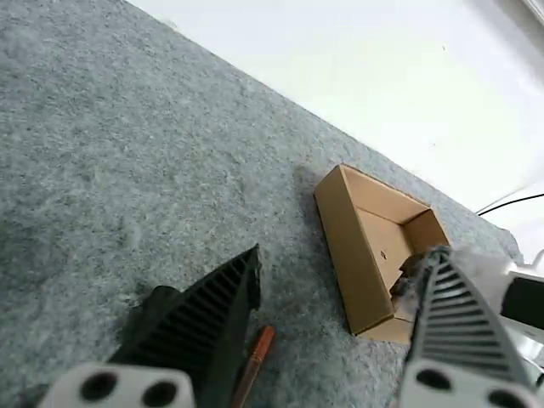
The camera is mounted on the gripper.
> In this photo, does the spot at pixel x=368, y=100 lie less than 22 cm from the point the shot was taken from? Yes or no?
no
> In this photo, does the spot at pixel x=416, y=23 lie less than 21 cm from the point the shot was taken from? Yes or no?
no
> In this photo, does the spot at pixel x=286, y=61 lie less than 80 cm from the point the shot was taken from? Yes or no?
yes
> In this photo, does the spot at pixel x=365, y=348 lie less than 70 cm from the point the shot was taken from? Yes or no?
yes
